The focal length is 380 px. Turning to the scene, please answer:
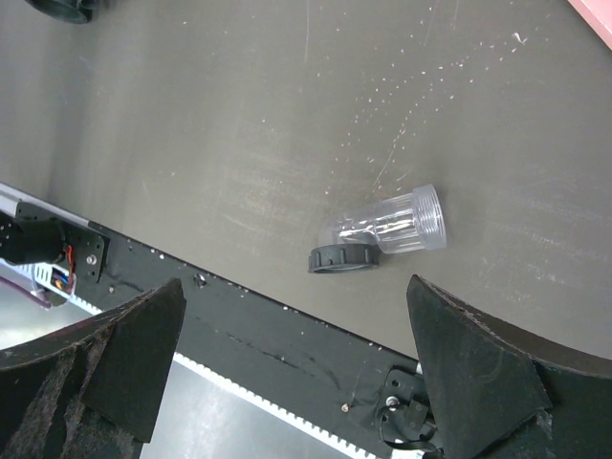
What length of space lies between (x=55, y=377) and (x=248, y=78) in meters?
0.41

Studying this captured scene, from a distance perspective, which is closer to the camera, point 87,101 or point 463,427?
point 463,427

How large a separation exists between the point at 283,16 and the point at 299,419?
0.45 meters

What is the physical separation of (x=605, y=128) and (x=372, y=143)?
19.3 centimetres

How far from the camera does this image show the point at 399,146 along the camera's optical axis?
36.8cm

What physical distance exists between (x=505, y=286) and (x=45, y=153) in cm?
64.8

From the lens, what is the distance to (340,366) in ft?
1.32

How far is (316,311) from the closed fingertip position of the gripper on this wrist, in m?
0.27

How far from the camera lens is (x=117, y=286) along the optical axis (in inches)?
20.42

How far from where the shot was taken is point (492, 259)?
0.34 metres

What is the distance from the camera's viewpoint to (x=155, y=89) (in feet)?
1.57

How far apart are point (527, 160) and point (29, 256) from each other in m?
0.60

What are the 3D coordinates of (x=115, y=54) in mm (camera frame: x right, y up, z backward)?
(-258, 242, -502)

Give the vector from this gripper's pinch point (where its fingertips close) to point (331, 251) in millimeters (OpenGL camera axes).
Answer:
(27, 4, -188)

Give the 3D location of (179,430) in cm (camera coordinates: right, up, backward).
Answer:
(-16.8, -26.2, -49.1)

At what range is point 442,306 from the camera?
0.11 m

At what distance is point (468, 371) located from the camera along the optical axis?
0.315 ft

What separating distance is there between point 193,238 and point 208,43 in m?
0.24

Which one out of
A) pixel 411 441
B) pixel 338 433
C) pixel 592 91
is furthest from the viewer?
pixel 338 433

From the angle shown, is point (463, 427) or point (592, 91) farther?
point (592, 91)

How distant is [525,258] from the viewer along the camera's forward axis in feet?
1.09

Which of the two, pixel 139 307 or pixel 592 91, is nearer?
pixel 139 307

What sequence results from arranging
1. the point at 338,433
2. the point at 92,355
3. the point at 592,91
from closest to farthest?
1. the point at 92,355
2. the point at 592,91
3. the point at 338,433

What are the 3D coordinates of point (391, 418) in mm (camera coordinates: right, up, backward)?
(87, -189, -378)

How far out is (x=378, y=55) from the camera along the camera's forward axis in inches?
14.58

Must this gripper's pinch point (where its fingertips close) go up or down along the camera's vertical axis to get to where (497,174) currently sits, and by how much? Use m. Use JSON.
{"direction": "up", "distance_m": 0.073}

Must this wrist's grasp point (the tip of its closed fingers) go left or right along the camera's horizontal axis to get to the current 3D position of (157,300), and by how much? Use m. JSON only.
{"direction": "left", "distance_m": 0.044}
